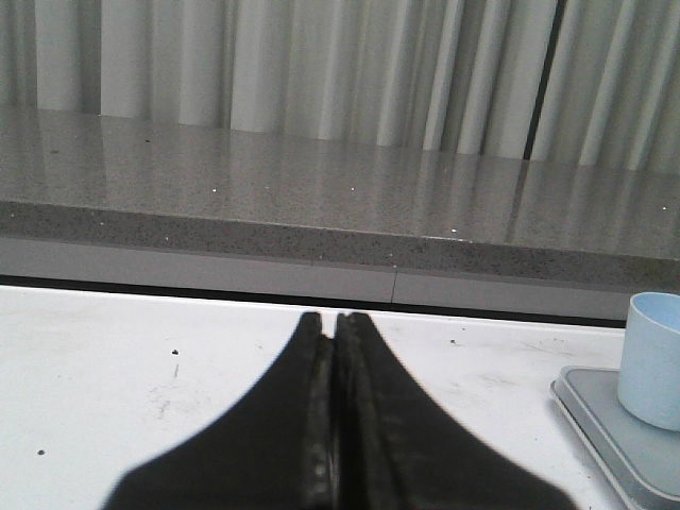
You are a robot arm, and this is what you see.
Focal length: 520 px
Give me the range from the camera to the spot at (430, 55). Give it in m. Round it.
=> 1.13
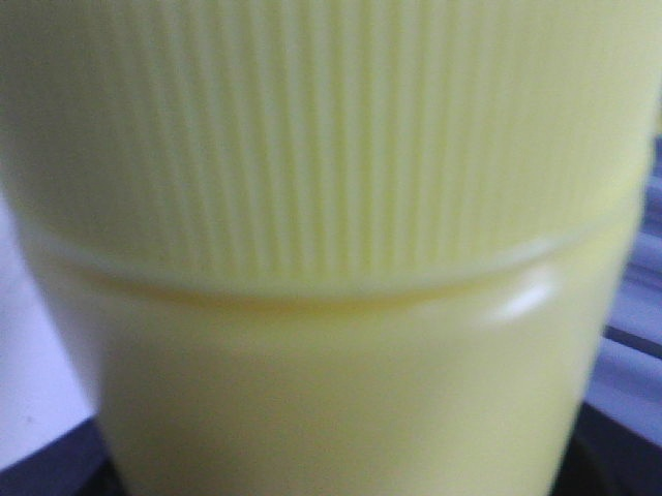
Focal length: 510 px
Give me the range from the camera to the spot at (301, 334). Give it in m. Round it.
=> 0.07
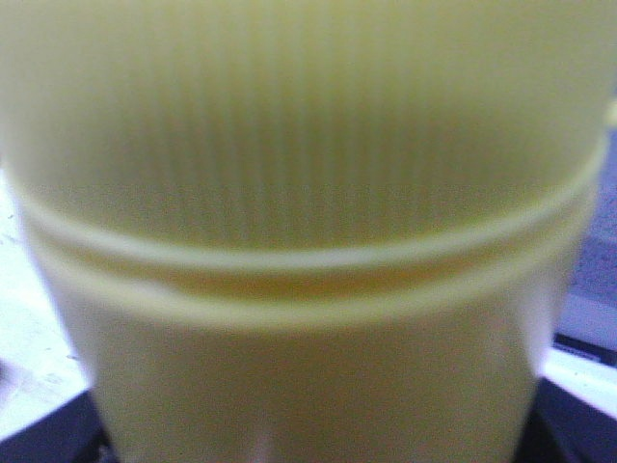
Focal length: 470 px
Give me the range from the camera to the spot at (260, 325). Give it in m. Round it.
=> 0.11
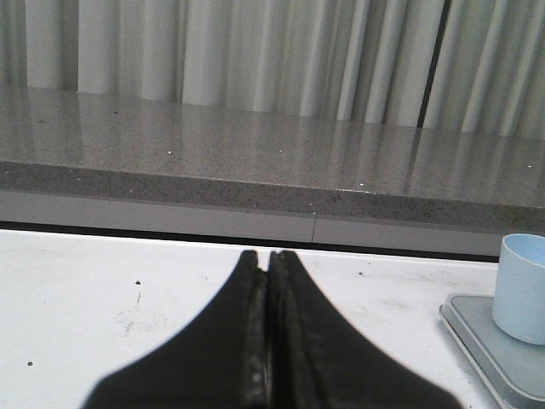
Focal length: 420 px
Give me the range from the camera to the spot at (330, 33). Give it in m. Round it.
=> 1.12
